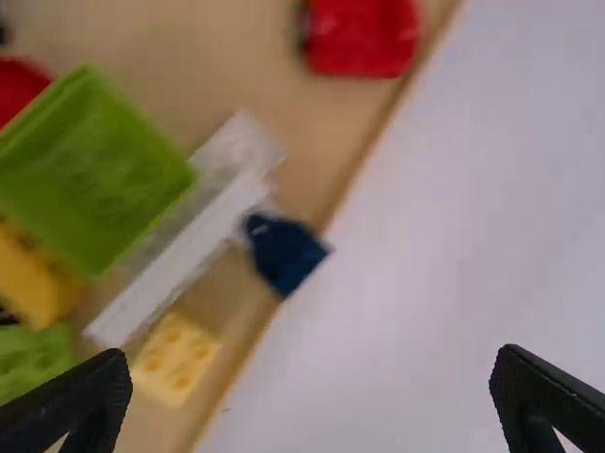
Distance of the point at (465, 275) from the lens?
23.4 centimetres
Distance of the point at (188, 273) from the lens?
16.3 centimetres
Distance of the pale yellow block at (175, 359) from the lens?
18.7 centimetres
